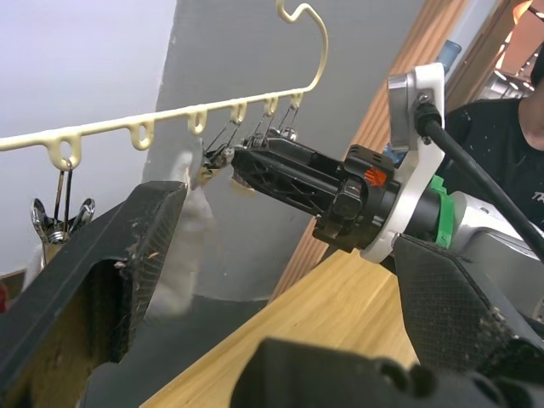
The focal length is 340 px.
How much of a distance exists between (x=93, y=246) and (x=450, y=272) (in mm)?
78

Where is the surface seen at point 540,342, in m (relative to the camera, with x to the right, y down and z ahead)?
(0.050, 0.026, 0.062)

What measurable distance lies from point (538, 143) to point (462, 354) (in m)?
0.93

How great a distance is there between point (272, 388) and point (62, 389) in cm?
4.2

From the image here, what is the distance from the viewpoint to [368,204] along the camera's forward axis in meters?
0.17

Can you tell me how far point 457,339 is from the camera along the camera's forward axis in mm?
72

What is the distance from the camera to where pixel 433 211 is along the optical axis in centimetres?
17.8

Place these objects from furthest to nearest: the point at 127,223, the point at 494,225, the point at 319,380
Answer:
the point at 494,225 → the point at 127,223 → the point at 319,380

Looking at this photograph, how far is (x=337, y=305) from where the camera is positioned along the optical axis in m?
0.45

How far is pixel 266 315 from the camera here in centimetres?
43.4

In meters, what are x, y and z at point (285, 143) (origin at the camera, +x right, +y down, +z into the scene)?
(0.008, -0.034, 0.186)

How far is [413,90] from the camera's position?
0.16m

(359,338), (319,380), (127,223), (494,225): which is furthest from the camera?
(359,338)

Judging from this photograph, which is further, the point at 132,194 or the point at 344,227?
the point at 344,227

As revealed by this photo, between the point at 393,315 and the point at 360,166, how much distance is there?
330 mm

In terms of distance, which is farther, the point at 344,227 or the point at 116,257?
the point at 344,227

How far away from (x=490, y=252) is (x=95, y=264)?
183mm

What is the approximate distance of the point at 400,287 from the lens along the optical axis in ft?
0.33

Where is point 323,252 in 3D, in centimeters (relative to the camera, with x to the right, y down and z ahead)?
(9.2, 8.5, 59.3)

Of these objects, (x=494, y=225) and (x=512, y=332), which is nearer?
(x=512, y=332)

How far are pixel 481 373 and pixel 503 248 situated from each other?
0.419 ft

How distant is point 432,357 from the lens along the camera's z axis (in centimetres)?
8.0

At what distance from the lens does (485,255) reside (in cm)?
17.2
